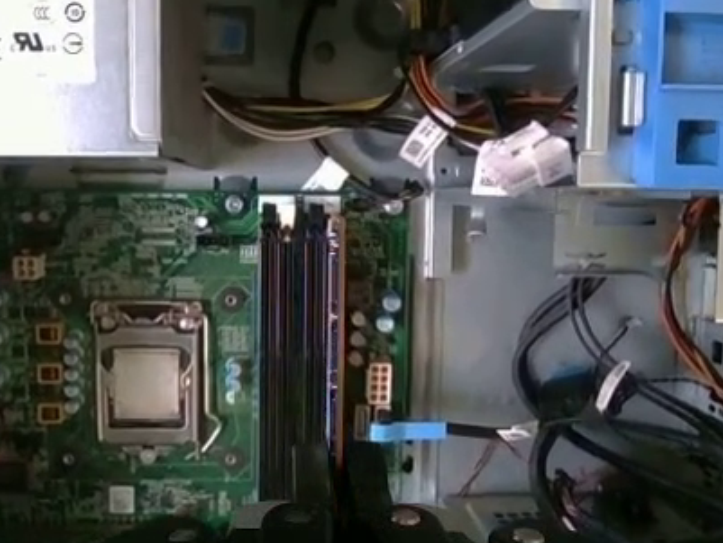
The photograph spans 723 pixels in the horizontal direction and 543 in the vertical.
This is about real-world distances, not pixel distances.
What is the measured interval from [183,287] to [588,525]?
198 mm

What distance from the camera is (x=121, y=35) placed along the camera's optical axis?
168mm

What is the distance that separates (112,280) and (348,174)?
11.7cm

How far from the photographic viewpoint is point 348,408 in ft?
1.086

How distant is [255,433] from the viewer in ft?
1.085

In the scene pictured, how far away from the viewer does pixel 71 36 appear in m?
0.166

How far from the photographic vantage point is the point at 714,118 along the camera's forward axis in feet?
0.589

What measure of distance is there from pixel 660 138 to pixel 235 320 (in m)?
0.201

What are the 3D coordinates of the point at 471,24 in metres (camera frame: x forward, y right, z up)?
(0.236, 0.036, 0.081)

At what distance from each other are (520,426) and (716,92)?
0.189 metres

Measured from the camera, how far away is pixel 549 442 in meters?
0.322

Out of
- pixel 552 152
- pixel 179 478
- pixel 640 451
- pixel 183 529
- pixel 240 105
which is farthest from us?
pixel 640 451

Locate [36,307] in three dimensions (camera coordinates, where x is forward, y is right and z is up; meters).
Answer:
(0.309, -0.147, -0.017)

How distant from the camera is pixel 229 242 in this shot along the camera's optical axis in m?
0.317

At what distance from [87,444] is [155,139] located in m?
0.200

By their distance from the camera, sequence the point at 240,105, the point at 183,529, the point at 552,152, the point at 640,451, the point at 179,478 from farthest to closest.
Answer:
the point at 640,451, the point at 179,478, the point at 240,105, the point at 552,152, the point at 183,529

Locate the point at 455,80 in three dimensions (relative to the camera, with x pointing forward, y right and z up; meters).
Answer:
(0.290, 0.037, 0.077)

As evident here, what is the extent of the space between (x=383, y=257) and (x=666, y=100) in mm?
168

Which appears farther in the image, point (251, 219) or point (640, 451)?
point (640, 451)

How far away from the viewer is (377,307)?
328mm

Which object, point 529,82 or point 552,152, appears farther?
point 529,82

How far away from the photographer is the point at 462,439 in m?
0.360

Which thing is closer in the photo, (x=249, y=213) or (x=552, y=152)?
(x=552, y=152)
